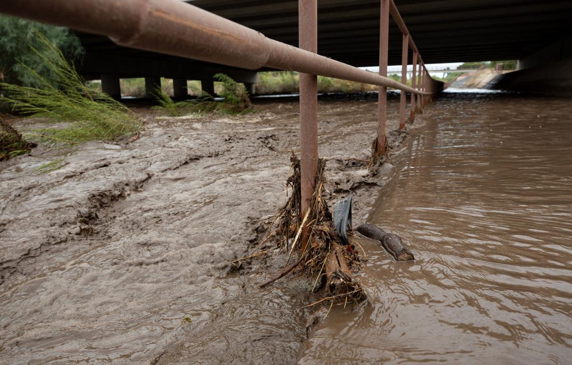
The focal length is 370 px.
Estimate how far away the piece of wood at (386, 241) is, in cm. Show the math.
Endpoints: (363, 223), (413, 259)
Real span ~ 23.5 cm
Span in the image = sqrt((413 - 363)**2 + (259 - 223)**2) = 62 px
Depth = focal length * real span / span in the image = 370 * 23.5 / 62 = 140.2 cm
